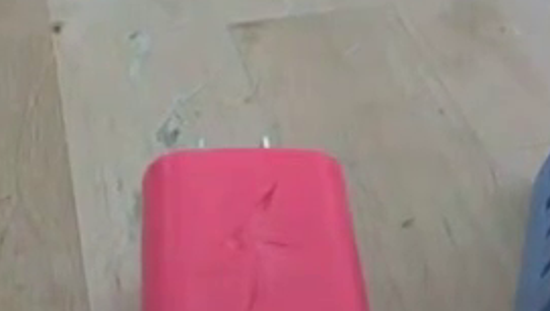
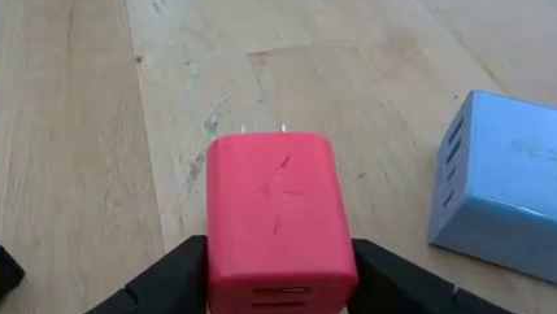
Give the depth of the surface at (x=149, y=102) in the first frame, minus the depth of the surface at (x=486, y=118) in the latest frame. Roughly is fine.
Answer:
3 cm.
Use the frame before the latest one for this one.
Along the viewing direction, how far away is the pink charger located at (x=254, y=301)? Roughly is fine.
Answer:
8 cm.
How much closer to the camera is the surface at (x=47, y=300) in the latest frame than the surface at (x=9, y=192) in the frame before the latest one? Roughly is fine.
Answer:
3 cm.
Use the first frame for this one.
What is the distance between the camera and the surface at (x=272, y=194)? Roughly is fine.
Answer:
10 cm.
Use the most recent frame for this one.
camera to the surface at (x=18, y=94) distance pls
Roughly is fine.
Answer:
15 cm.
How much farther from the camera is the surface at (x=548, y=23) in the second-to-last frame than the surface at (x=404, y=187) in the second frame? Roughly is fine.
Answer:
6 cm.
